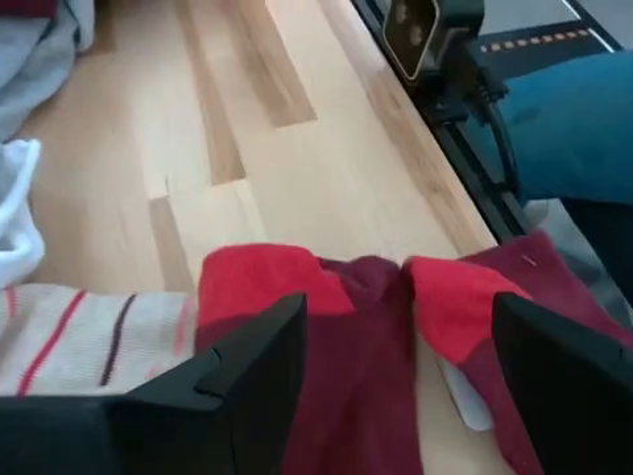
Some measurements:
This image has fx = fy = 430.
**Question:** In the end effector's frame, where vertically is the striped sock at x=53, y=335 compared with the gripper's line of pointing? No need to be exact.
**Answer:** 2cm down

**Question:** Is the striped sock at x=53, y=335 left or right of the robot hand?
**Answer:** left

